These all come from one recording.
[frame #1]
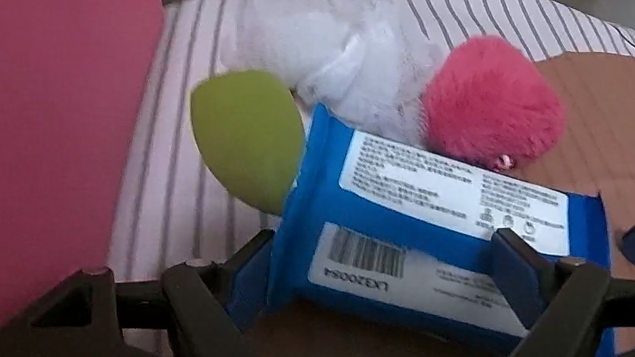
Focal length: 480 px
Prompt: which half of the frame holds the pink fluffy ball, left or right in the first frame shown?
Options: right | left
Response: right

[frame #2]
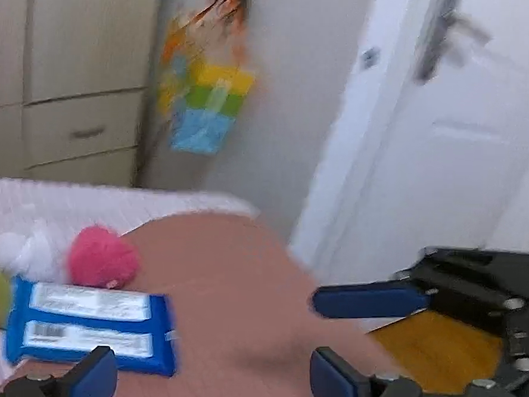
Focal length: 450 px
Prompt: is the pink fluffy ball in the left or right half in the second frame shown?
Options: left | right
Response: left

